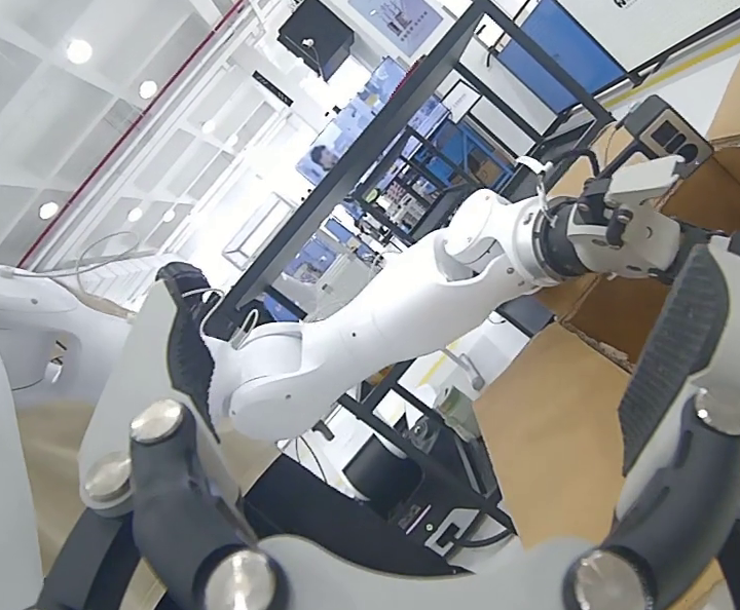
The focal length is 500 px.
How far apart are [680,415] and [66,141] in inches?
250.48

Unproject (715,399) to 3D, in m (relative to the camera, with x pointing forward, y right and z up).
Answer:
(0.071, 0.051, -0.015)

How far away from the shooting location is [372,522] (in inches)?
40.69

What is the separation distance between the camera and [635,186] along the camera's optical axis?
26.1cm

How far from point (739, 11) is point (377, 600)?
10.795 feet

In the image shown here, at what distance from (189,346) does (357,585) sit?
0.204ft

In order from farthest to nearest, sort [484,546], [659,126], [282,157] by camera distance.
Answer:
[282,157], [484,546], [659,126]

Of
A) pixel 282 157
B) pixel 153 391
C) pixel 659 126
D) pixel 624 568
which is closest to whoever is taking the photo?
pixel 624 568

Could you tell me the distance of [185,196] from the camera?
18.534ft

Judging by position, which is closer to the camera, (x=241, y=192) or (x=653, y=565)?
(x=653, y=565)

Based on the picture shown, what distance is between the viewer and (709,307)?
7.9cm

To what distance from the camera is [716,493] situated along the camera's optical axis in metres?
0.065

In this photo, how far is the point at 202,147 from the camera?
5.503m

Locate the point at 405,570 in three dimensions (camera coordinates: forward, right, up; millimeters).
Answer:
(1010, 65, -494)

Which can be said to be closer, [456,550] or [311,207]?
[311,207]

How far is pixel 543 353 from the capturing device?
0.451m

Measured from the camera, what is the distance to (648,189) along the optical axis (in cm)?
25.0

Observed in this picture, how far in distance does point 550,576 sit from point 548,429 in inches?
12.56

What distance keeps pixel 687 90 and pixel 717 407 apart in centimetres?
309.4

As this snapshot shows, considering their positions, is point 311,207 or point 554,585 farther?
point 311,207

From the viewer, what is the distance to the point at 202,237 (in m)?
5.613

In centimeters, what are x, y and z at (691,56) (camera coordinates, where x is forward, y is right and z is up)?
(261.8, 195.0, 148.7)

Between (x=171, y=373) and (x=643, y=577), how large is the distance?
0.269 ft
